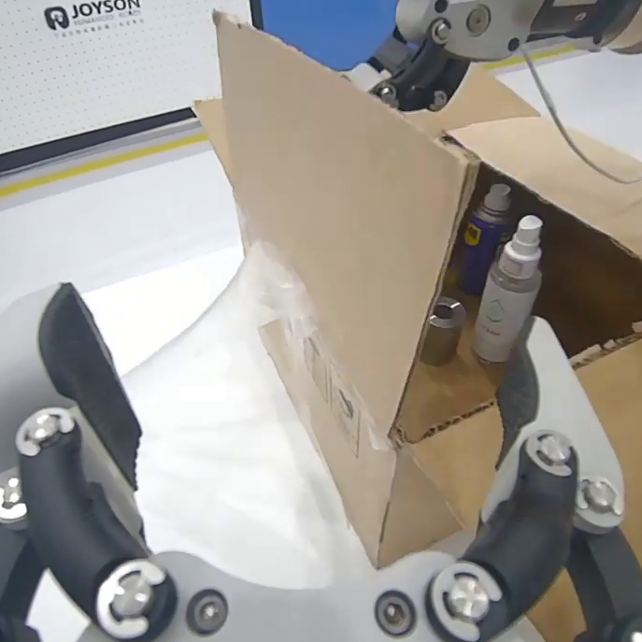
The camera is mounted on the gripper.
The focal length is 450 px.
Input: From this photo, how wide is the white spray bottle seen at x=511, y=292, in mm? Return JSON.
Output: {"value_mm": 38}
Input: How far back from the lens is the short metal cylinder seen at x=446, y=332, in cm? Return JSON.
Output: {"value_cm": 37.2}
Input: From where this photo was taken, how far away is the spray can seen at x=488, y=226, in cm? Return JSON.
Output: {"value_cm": 40.3}
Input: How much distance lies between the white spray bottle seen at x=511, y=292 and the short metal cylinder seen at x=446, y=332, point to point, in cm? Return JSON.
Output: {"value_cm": 6.1}
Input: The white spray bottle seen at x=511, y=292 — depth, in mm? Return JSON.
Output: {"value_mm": 340}
